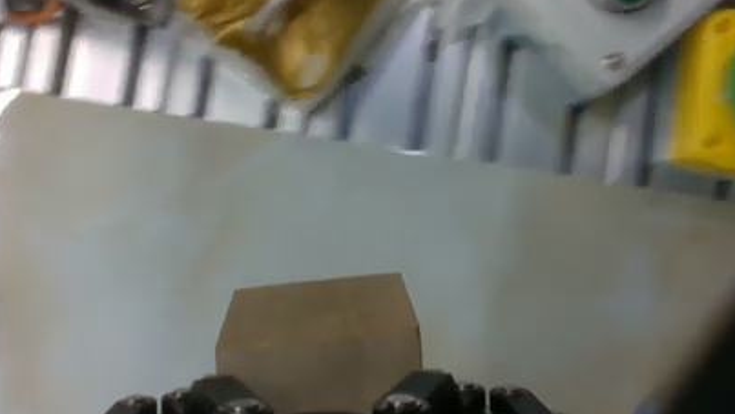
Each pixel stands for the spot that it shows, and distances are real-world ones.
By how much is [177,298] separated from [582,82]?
23.6cm

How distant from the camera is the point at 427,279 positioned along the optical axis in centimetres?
44.2

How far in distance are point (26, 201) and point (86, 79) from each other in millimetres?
74

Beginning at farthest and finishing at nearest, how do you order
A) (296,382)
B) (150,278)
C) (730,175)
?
(150,278), (730,175), (296,382)

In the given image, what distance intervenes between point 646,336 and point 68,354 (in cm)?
30.6

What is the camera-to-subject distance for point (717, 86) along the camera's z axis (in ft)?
1.220

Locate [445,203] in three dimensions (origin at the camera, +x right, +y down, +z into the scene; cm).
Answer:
(4.2, -0.2, 44.2)

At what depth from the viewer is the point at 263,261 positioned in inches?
17.45

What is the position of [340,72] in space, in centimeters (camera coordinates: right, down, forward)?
(-1.4, -7.0, 42.4)

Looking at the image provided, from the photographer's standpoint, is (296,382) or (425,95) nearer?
(296,382)

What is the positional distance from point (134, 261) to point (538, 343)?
0.721 ft

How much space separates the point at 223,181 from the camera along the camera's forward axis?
1.457 ft

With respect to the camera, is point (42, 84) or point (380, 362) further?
point (42, 84)

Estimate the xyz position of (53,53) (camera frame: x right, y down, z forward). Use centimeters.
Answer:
(-17.4, -8.5, 44.8)

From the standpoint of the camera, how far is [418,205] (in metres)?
0.442

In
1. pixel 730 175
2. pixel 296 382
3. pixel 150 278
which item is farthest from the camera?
pixel 150 278

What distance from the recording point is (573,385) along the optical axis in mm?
439

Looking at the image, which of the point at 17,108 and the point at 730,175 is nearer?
the point at 730,175

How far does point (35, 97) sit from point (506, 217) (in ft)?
0.870

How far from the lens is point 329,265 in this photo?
17.42 inches

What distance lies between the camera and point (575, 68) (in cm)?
38.1

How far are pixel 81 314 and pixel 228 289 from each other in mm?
81

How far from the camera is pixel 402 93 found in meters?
0.445
